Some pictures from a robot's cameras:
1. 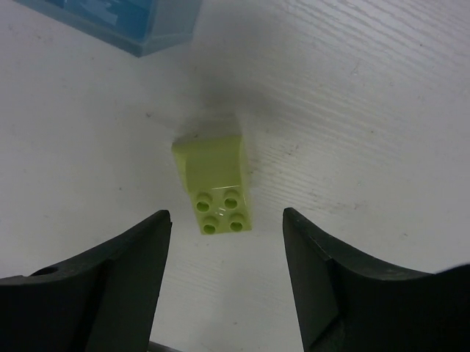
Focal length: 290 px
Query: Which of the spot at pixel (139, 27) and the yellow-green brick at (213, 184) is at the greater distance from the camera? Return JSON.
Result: {"value": "yellow-green brick at (213, 184)"}
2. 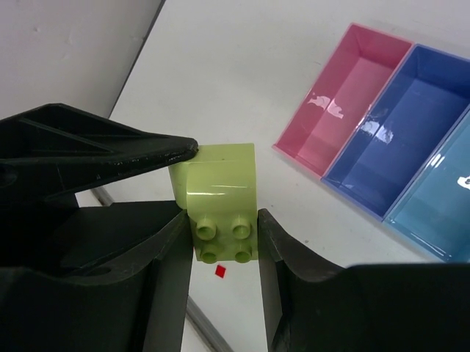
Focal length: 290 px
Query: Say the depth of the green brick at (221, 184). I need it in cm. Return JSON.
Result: {"value_cm": 13.4}
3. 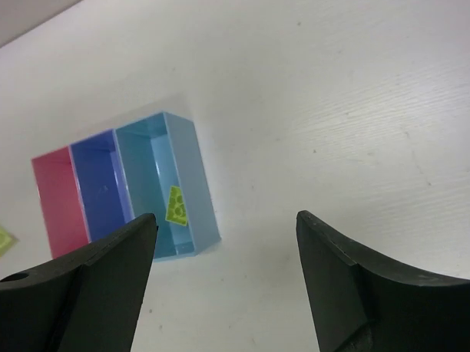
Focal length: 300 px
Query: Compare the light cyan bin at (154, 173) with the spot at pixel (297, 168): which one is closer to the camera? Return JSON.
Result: {"value": "spot at pixel (297, 168)"}
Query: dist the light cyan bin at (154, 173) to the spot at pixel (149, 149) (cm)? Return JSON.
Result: {"value_cm": 3.5}
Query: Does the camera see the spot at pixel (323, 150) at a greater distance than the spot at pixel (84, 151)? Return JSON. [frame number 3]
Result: {"value": false}
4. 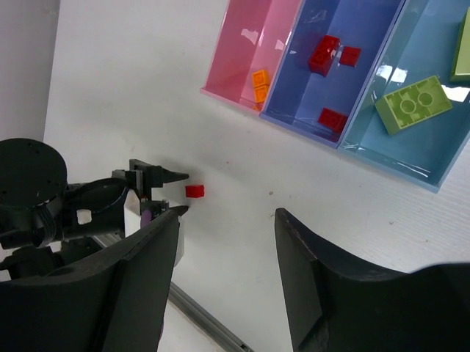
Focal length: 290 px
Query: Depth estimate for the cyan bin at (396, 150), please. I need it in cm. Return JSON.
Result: {"value_cm": 26.8}
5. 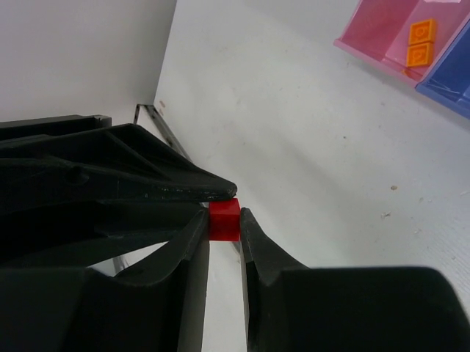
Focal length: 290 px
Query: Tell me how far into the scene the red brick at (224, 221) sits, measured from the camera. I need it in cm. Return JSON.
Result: {"value_cm": 14.2}
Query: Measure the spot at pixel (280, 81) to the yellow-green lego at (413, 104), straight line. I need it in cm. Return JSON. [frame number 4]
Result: {"value_cm": 11.2}
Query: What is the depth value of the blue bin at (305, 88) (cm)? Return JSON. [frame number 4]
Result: {"value_cm": 30.5}
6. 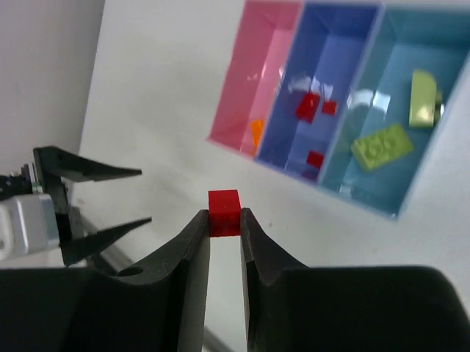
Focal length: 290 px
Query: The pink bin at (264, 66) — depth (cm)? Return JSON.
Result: {"value_cm": 38.3}
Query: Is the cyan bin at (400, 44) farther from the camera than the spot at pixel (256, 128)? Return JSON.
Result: {"value": false}
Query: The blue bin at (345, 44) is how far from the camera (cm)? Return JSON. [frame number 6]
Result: {"value_cm": 32.2}
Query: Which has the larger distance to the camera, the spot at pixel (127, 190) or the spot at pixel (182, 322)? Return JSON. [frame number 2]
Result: {"value": "spot at pixel (127, 190)"}
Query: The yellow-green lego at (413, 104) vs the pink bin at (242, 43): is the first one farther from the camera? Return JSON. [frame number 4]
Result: {"value": false}
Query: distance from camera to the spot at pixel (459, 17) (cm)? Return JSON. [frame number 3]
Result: {"value_cm": 30.5}
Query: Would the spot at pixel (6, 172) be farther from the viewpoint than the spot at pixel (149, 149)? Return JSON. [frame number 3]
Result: {"value": true}
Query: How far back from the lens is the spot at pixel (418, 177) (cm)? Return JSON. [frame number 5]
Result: {"value_cm": 25.0}
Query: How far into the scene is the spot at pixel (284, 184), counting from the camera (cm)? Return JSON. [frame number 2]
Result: {"value_cm": 42.0}
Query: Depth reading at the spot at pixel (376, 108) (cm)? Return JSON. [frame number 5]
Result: {"value_cm": 27.4}
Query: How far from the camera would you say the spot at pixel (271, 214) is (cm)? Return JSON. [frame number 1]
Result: {"value_cm": 21.3}
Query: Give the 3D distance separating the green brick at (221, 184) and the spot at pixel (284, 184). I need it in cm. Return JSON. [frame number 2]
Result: {"value_cm": 29.6}
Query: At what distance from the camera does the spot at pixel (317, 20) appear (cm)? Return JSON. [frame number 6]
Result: {"value_cm": 30.4}
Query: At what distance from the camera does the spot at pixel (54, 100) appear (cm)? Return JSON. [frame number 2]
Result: {"value_cm": 65.0}
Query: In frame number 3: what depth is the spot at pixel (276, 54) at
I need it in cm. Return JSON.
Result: {"value_cm": 36.9}
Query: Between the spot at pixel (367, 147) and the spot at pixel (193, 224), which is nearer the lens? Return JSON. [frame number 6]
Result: {"value": "spot at pixel (193, 224)"}
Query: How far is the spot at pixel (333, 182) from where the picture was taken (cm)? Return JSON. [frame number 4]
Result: {"value_cm": 30.4}
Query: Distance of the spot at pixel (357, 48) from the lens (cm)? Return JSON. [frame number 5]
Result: {"value_cm": 22.0}
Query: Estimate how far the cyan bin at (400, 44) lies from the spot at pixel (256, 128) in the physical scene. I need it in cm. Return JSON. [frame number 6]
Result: {"value_cm": 18.2}
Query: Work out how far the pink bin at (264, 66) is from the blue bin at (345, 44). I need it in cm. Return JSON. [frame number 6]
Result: {"value_cm": 10.4}
